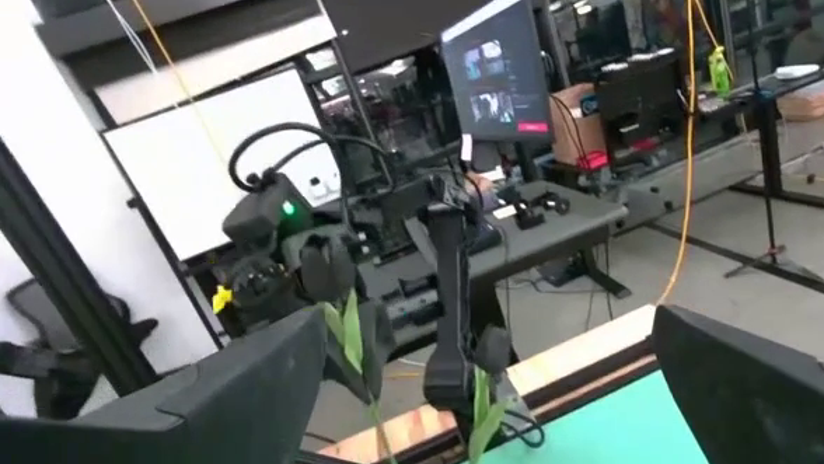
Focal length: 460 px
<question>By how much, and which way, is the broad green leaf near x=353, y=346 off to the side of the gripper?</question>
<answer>left 88 mm</answer>
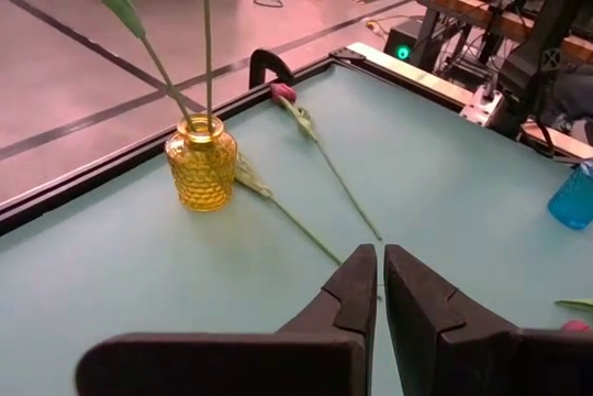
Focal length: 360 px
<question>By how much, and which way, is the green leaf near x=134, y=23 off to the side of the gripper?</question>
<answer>left 192 mm</answer>
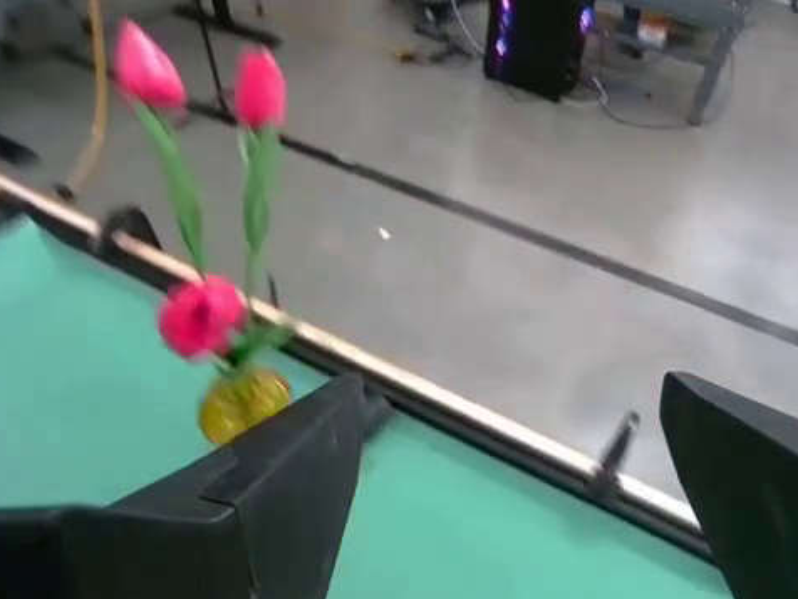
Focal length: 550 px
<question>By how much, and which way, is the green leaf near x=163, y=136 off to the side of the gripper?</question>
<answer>left 200 mm</answer>
